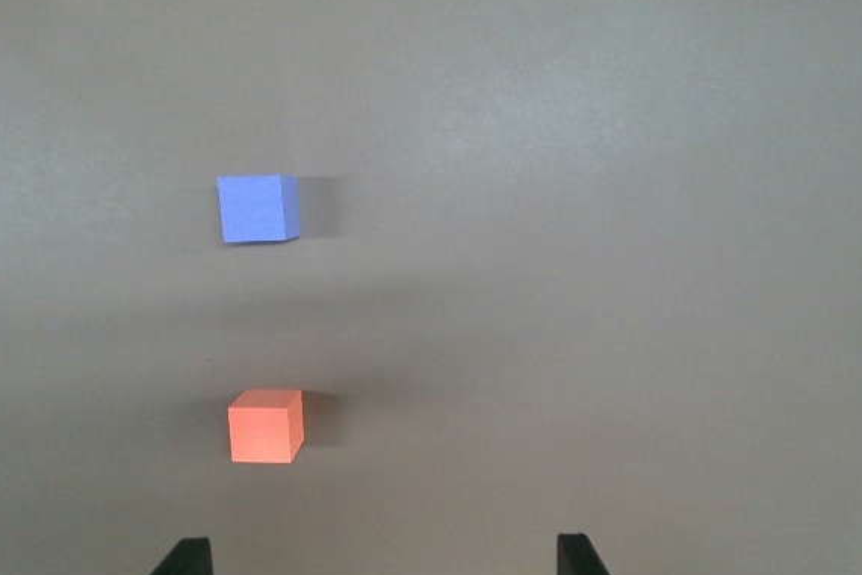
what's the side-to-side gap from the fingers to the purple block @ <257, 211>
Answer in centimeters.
left: 14.0cm
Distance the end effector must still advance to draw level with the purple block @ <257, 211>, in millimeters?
397mm
